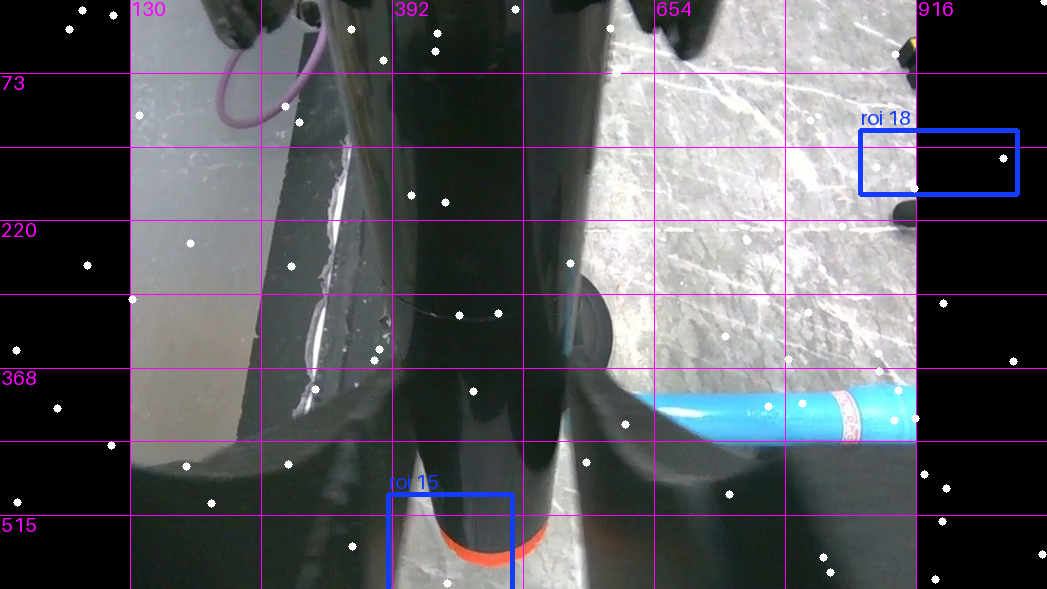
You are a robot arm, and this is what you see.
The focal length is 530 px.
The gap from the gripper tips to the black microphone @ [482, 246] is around 74 mm.
